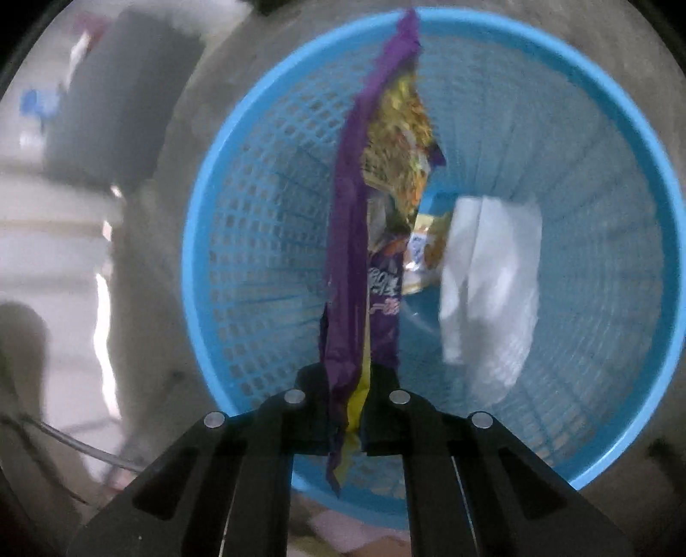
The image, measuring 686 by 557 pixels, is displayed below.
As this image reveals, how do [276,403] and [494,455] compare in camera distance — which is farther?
[276,403]

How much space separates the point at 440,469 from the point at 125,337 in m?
0.653

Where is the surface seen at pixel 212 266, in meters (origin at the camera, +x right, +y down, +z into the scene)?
(-0.075, -0.010, 0.134)

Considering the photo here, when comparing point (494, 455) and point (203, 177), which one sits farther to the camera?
point (203, 177)

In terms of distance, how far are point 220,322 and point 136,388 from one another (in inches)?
21.50

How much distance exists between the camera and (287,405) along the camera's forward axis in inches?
3.08

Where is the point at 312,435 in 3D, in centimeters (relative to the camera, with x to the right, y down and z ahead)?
(-1.0, 4.6, 7.0)

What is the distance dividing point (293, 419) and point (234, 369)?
0.082 metres

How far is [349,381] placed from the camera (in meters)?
0.086

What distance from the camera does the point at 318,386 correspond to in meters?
0.089

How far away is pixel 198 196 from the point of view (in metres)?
0.117

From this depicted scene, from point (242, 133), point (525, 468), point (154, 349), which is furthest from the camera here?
point (154, 349)

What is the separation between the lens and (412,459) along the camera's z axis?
5.6 centimetres

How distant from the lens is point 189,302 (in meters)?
0.125

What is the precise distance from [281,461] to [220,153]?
0.134m

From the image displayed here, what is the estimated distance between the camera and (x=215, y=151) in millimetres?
111

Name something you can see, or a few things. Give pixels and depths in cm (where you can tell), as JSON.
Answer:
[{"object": "blue basket", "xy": [223, 180], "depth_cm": 12.2}, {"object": "purple snack wrapper", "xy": [347, 257]}, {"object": "small yellow packet", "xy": [425, 257]}]

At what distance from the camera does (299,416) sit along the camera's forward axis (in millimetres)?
76
